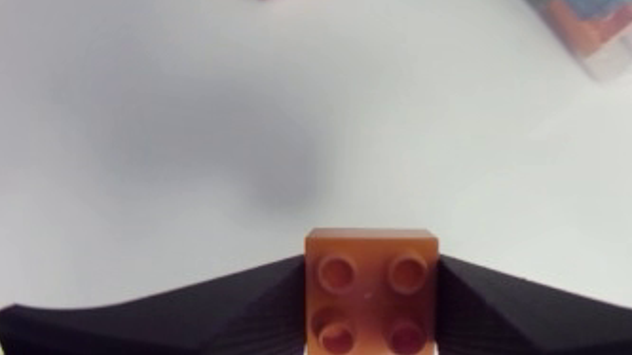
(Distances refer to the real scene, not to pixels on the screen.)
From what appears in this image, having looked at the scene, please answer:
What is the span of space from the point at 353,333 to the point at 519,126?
0.130 metres

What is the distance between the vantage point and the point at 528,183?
173mm

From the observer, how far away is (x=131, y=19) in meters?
0.194

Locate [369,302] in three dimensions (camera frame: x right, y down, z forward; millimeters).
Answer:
(11, 28, 94)

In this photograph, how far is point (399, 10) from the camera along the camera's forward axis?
0.183 meters

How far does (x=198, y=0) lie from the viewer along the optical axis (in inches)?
7.53

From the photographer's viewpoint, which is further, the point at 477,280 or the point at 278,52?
the point at 278,52

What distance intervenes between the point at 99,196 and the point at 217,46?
0.090m

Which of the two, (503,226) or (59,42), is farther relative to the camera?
(59,42)

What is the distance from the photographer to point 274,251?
0.592 ft

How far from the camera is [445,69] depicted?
18.0 centimetres

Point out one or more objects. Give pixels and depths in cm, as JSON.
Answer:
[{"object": "orange brick", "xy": [372, 293], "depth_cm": 9.3}]

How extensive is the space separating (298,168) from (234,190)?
3.0 cm

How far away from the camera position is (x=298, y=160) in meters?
0.182

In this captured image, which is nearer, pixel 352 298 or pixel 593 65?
pixel 352 298

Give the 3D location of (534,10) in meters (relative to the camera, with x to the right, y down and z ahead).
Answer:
(0.103, -0.080, 0.177)

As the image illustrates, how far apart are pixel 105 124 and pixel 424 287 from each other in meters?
0.167

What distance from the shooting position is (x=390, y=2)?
0.603 feet
